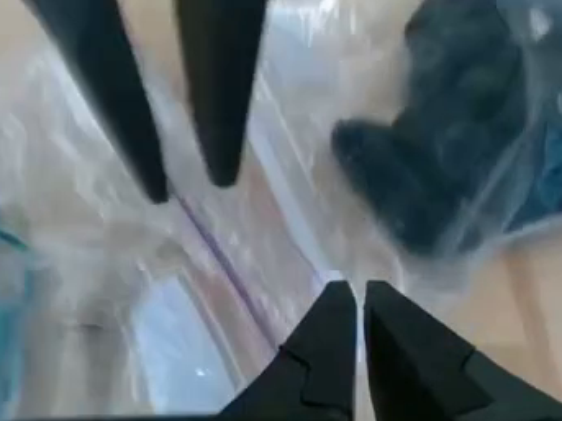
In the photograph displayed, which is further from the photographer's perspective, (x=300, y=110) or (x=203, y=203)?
(x=300, y=110)

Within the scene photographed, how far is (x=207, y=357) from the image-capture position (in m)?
0.150

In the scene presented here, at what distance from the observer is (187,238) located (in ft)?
0.558

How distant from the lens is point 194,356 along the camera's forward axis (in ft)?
0.491

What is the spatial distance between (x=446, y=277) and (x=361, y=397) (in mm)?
46

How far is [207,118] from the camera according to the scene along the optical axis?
0.415 feet

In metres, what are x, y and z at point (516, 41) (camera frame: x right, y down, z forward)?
(0.078, -0.056, 0.171)

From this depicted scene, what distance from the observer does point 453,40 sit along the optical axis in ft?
0.614

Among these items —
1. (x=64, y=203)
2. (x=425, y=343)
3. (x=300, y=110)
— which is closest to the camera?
(x=425, y=343)

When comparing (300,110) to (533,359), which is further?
(300,110)

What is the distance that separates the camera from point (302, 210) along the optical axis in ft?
0.576

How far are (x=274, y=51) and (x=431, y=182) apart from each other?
0.091 m

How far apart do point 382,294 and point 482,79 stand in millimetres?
103

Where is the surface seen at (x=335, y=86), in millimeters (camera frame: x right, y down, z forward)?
(22, -49, 210)

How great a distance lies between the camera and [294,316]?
15.8 cm

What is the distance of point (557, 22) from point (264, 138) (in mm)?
108

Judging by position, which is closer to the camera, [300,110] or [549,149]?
[549,149]

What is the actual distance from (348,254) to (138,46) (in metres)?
0.121

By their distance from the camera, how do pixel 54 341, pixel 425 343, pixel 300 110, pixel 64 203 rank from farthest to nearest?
pixel 300 110 → pixel 64 203 → pixel 54 341 → pixel 425 343

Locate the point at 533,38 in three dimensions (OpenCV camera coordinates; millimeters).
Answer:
(83, -57, 171)

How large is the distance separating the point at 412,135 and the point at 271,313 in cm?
7.3

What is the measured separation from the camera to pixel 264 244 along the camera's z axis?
0.171m

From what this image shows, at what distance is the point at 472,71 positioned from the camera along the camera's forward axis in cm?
17.3
